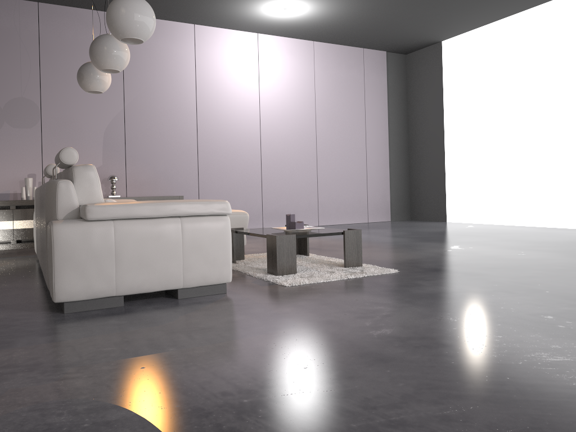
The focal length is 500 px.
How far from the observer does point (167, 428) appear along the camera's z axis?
3.98 feet

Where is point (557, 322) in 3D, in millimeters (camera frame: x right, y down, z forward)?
(1120, 542, 2069)

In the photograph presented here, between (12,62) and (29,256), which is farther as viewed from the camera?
(12,62)

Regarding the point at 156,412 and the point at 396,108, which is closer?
the point at 156,412

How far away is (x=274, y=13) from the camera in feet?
22.3

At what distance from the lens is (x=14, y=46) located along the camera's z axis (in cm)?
604

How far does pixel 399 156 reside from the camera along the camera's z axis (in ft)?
29.3

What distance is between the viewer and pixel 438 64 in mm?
8355

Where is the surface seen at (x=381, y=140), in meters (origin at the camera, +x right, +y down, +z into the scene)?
(1.63, -0.89, 8.71)

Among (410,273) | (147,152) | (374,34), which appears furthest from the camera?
(374,34)

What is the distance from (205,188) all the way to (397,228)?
9.32 ft

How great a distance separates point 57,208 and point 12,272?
1694mm

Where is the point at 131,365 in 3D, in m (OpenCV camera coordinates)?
(-0.53, 0.59, 1.68)

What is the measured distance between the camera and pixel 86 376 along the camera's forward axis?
5.21 feet

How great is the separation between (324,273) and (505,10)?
5442 millimetres

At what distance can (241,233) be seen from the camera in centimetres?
387

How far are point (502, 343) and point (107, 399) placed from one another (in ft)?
4.40

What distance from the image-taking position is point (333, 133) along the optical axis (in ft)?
27.0

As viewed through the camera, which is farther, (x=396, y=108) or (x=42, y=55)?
(x=396, y=108)

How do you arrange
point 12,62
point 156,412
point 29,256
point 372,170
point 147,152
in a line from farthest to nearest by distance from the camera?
point 372,170 → point 147,152 → point 12,62 → point 29,256 → point 156,412

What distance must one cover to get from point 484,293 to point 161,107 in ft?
17.5

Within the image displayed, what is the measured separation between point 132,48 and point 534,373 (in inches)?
253

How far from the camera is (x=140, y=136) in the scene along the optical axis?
6745 millimetres
